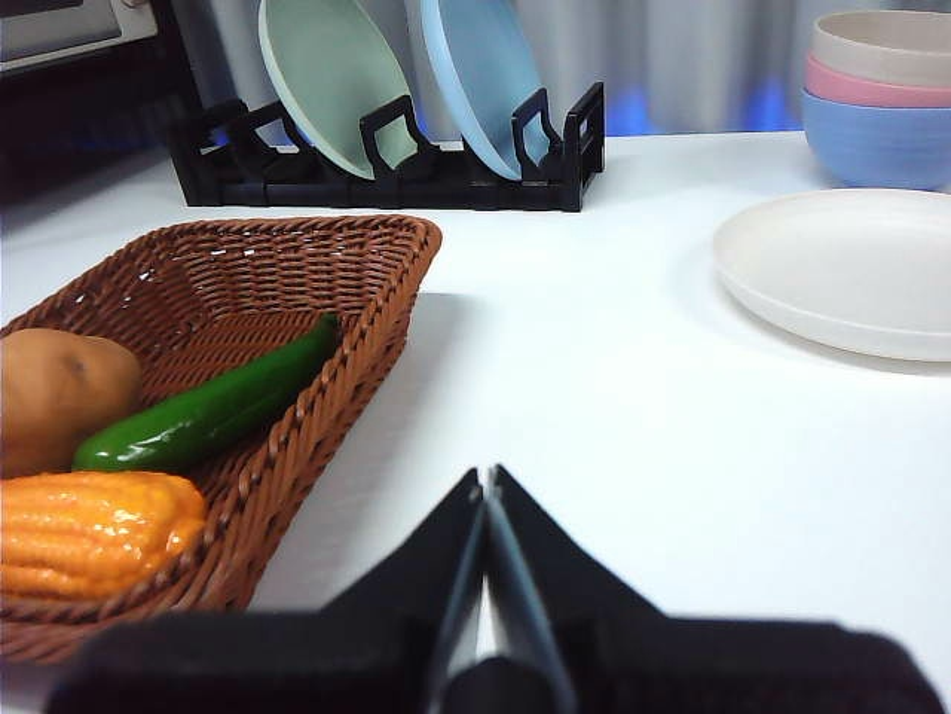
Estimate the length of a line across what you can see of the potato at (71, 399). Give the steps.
Actual size ≈ 5.4 cm
Opposite edges: (71, 333), (71, 460)
Apparent size = 460 - 333 = 127 px
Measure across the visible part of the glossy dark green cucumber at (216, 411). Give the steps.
Actual size ≈ 3.1 cm
Opposite edges: (202, 384), (234, 446)
Apparent size = √((234 - 202)² + (446 - 384)²) = 70 px
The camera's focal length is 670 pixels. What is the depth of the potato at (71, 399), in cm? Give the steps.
Distance = focal length · actual size / apparent size = 670 · 5.4 / 127 = 28.5 cm
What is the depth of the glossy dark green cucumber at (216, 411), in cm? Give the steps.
Distance = focal length · actual size / apparent size = 670 · 3.1 / 70 = 29.7 cm
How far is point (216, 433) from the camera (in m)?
0.29
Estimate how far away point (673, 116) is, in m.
0.74
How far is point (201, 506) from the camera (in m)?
0.24
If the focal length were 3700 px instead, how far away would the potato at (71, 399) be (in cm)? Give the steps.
Distance = focal length · actual size / apparent size = 3700 · 5.4 / 127 = 157.3 cm
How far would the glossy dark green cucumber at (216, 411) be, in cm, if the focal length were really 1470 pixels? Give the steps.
Distance = focal length · actual size / apparent size = 1470 · 3.1 / 70 = 65.1 cm
